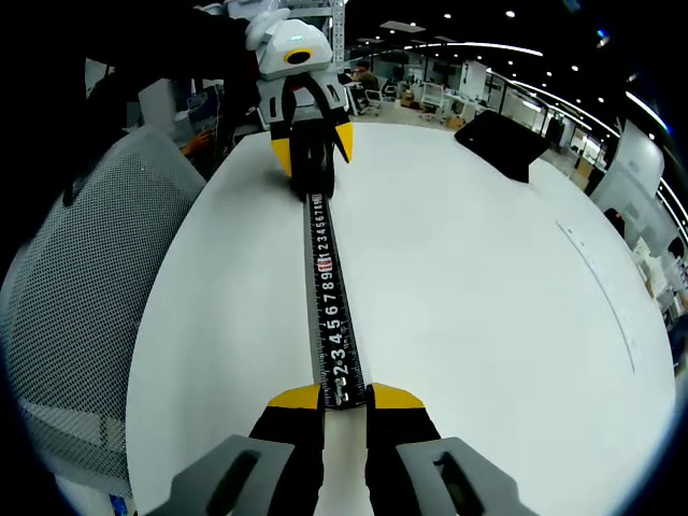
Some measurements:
Do you know how wide the black tape measure is? Tell me briefly.

Measured across, the black tape measure comes to 0.023m.

Quick one: depth of the black tape measure? Tell me briefly.

The estimated depth of the black tape measure from the camera is 0.115m.

